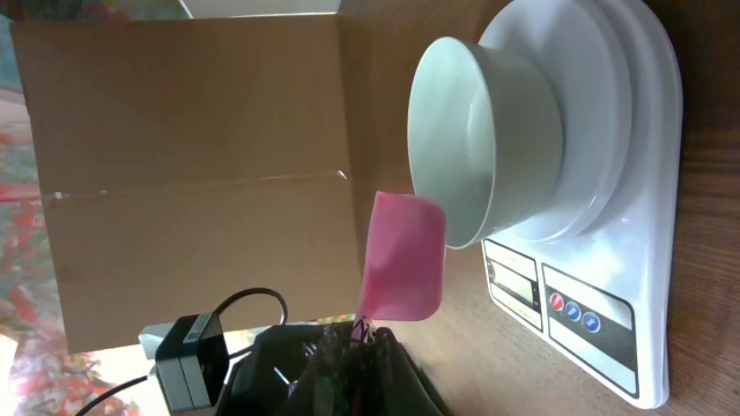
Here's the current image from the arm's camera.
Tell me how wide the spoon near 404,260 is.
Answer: 2.3 centimetres
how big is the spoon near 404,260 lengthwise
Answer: 3.9 centimetres
